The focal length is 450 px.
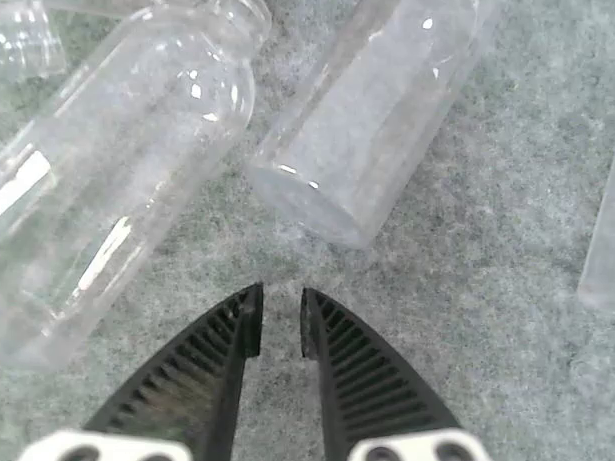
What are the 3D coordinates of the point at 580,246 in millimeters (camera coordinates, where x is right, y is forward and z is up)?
(99, 162, -6)

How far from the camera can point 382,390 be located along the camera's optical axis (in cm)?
9.7

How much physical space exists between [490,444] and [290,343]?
2.93 inches

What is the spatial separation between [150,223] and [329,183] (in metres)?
0.058

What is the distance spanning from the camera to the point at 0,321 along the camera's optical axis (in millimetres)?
128

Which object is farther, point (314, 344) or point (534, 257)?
point (534, 257)

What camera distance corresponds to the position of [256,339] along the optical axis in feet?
0.387

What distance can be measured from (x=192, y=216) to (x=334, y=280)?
1.93 inches

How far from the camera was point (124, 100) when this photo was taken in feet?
0.462

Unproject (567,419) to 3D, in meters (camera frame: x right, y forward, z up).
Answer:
(0.089, 0.154, -0.065)

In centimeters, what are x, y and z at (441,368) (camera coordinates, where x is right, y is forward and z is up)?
(4.4, 14.8, -4.5)

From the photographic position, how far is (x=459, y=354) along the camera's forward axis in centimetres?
15.0

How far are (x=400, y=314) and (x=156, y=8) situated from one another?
12.7cm

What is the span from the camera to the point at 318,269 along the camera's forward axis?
0.475 ft

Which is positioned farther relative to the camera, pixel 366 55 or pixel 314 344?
pixel 366 55

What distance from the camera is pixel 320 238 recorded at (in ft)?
0.479

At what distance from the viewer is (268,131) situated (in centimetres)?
14.8

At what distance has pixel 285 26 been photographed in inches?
6.03

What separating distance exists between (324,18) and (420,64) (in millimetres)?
37

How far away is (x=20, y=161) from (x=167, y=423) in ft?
0.319

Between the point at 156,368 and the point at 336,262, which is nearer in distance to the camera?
the point at 156,368
